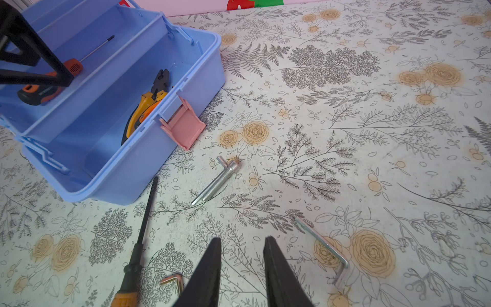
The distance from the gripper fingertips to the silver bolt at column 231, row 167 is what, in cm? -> 13.2cm
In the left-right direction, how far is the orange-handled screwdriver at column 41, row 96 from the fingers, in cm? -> 26.9cm to the left
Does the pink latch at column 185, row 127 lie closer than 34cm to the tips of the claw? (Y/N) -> Y
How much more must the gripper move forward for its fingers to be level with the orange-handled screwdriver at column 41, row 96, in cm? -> 17.9cm
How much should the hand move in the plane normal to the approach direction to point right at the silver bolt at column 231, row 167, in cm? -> 1.2cm to the left, 3.3cm down
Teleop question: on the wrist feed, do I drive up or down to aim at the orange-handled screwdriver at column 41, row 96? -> Up
